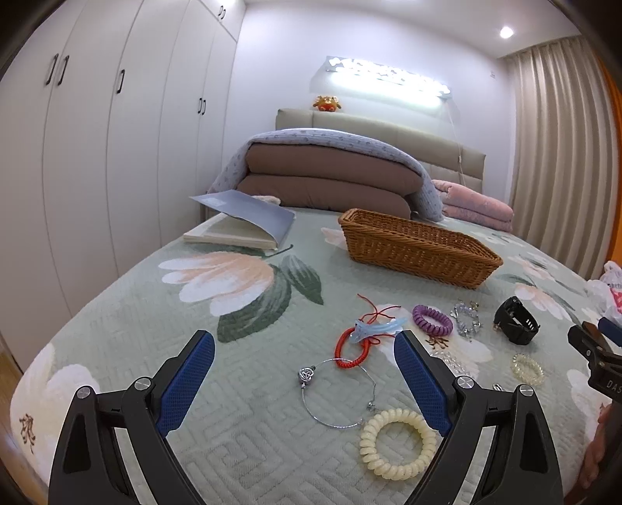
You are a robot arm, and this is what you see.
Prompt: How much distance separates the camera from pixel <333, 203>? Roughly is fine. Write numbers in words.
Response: Seventy-eight centimetres

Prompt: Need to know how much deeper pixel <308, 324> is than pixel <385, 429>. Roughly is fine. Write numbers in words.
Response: Ten centimetres

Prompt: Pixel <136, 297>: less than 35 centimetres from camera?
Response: Yep

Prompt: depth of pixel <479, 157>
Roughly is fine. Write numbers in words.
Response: One hundred sixty-one centimetres

